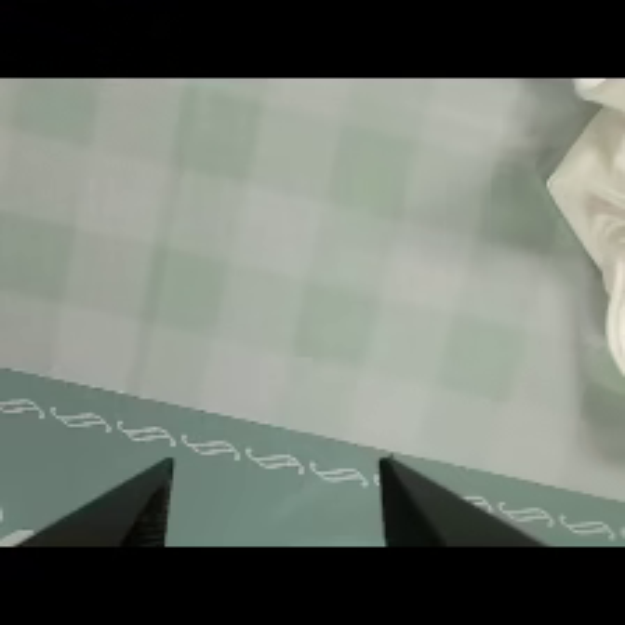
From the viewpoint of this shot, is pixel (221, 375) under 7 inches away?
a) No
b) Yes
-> a
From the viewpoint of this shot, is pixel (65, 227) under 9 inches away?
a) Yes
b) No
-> b
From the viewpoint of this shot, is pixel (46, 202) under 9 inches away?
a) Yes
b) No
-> b
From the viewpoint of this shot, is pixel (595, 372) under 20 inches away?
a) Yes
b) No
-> a
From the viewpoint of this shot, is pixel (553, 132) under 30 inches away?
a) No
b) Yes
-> b
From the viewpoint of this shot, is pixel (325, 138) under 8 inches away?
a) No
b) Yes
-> a
